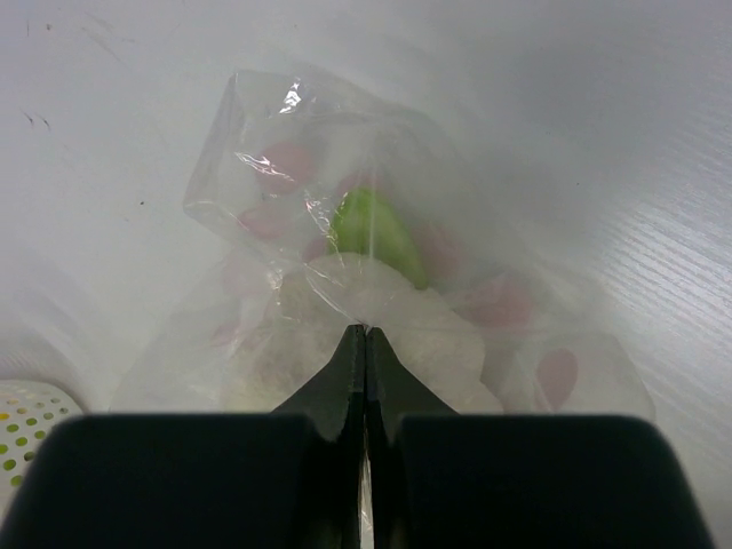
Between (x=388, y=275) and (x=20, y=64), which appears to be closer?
(x=388, y=275)

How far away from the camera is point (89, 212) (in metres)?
0.31

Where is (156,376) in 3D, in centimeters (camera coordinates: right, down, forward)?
(-15.1, 6.9, 31.4)

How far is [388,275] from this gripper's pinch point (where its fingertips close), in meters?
0.07

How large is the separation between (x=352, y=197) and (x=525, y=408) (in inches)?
4.96

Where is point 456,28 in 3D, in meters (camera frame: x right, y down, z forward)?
(0.035, -0.103, 0.182)

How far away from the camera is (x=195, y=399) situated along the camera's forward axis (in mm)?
301

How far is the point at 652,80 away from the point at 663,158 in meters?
0.03

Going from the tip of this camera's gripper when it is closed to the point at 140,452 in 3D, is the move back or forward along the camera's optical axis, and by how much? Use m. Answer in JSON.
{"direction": "back", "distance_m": 0.117}

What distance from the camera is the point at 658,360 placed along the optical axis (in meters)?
0.18

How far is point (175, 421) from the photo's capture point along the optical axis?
3.4cm

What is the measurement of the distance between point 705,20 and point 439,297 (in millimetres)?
138

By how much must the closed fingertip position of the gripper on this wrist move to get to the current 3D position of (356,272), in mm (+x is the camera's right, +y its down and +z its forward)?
(-5, -23, 65)

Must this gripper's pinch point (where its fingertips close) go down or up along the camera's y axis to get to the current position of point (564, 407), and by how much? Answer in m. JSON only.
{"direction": "down", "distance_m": 0.037}

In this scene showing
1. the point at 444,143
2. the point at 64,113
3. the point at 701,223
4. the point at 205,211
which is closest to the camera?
the point at 701,223

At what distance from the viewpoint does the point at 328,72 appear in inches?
8.29

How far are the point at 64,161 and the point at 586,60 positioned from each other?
32.5 cm

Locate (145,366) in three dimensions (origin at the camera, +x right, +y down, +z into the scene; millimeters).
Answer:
(-160, 62, 317)

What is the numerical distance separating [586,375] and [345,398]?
0.14 meters

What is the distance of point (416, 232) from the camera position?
0.682 feet

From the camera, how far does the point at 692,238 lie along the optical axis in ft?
0.54

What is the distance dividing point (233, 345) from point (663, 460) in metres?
0.27

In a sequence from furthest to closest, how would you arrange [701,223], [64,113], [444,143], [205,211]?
[64,113] → [205,211] → [444,143] → [701,223]

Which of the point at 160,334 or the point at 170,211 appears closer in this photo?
the point at 170,211

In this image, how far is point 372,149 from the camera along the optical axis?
20.8 centimetres

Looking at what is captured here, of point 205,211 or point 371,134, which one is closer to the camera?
point 371,134

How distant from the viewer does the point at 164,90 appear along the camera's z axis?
25.5 centimetres
